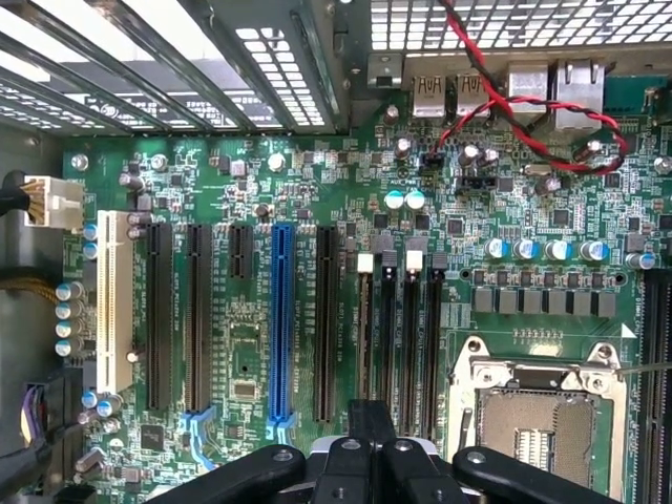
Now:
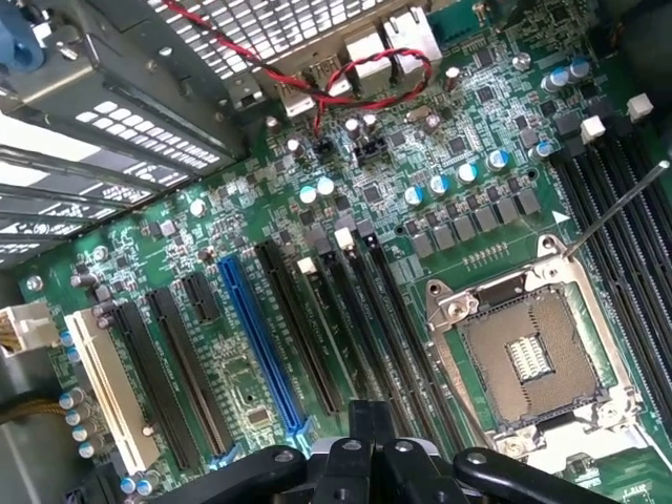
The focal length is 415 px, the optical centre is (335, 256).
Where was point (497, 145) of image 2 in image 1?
[599, 235]
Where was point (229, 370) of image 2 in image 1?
[236, 333]
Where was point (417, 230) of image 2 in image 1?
[482, 282]
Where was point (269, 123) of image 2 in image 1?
[389, 112]
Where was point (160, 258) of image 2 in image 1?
[216, 194]
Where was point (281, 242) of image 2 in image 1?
[345, 233]
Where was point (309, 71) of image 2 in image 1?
[453, 79]
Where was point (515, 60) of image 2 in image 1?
[658, 160]
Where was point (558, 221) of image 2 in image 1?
[623, 335]
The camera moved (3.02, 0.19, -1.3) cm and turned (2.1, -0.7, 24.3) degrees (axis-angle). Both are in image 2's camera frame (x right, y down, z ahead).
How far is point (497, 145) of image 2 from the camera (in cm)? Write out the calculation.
Match in image 1: (599, 235)
Lens distortion: small
Corrected for the turn = (599, 235) rotated by (-2.1, 0.7, -24.3) degrees = (575, 142)
Shift in x = 575 - 497 = 78 px
Pixels from centre = 575 - 335 = 240 px
Depth = (focal length * move right - pixels from centre * move ahead) / shift = (415 * 3.02 - 240 * (-1.3)) / 78 = (1253.3 - (-312)) / 78 = 1565.3 / 78 = 20.1 cm
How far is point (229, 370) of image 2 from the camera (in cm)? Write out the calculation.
Match in image 1: (236, 333)
Lens distortion: small
Corrected for the turn = (236, 333) rotated by (-2.1, 0.7, -24.3) degrees = (284, 381)
Shift in x = 284 - 229 = 55 px
Pixels from centre = 284 - 335 = -51 px
Depth = (focal length * move right - pixels from centre * move ahead) / shift = (415 * 3.02 - (-51) * (-1.3)) / 55 = (1253.3 - 66.3) / 55 = 1187 / 55 = 21.6 cm
